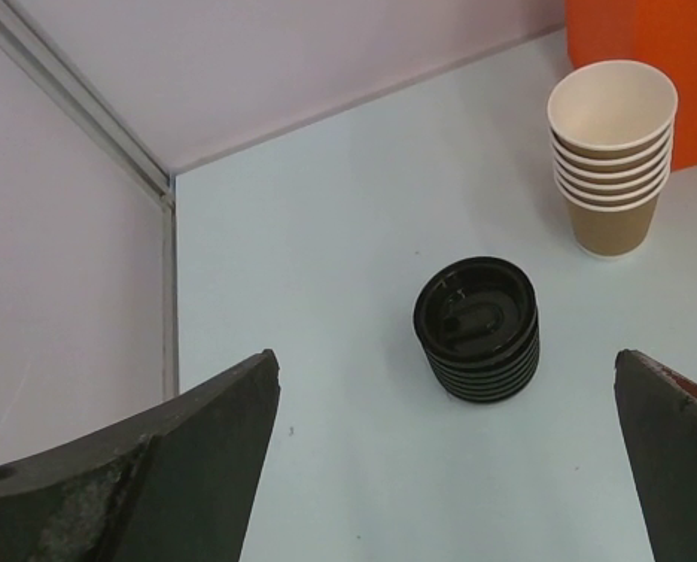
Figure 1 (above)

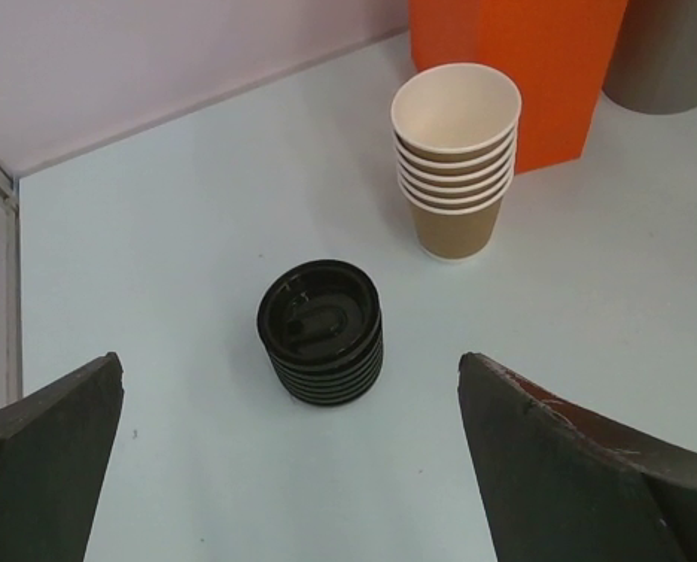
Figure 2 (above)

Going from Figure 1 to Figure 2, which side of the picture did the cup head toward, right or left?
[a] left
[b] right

[a] left

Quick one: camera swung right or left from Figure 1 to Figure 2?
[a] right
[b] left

[a] right

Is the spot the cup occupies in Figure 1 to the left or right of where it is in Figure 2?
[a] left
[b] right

[b] right

